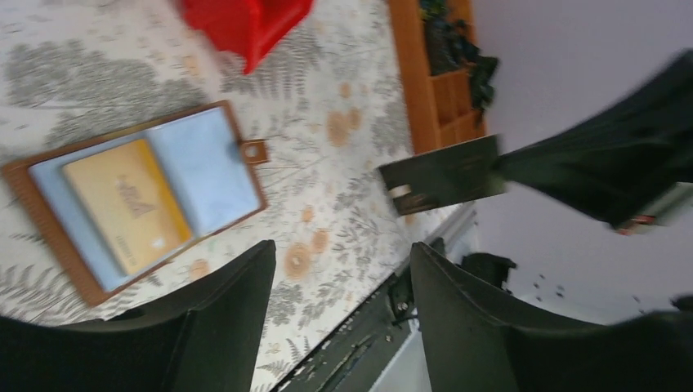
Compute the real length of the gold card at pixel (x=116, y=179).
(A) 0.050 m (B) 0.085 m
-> (B) 0.085 m
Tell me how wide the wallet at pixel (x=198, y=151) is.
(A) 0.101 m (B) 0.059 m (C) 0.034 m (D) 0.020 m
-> (A) 0.101 m
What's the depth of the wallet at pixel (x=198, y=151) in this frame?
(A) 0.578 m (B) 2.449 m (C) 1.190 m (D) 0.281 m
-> (D) 0.281 m
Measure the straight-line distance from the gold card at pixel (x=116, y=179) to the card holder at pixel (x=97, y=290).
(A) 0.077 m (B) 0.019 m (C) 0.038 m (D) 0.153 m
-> (A) 0.077 m
